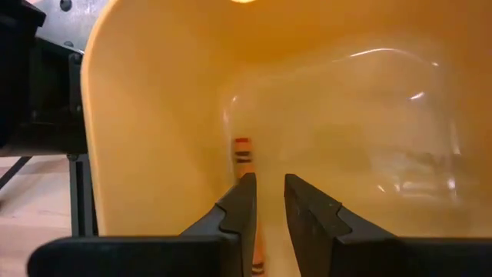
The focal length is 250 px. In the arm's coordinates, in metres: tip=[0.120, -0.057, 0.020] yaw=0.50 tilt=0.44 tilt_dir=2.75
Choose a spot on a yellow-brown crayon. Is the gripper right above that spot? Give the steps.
Yellow-brown crayon: pixel (243, 146)
Spot straight below the gripper: (281, 174)
Offset right in the image ≈ -0.021 m
Offset up in the image ≈ 0.015 m
Image right, in the arm's axes = (cos(yaw), sin(yaw)) = (cos(0.50), sin(0.50)) = (0.878, 0.479)
Image up, in the arm's axes = (-sin(yaw), cos(yaw)) = (-0.479, 0.878)
Move = offset right × image right + offset up × image up = -0.021 × (0.878, 0.479) + 0.015 × (-0.479, 0.878) = (-0.026, 0.003) m
Target = tip + move = (0.120, -0.057) + (-0.026, 0.003) = (0.094, -0.054) m
Distance to move = √((-0.026)² + 0.003²) = 0.026 m
Lined up (within 0.02 m)? 0.026 ≥ 0.02, so no
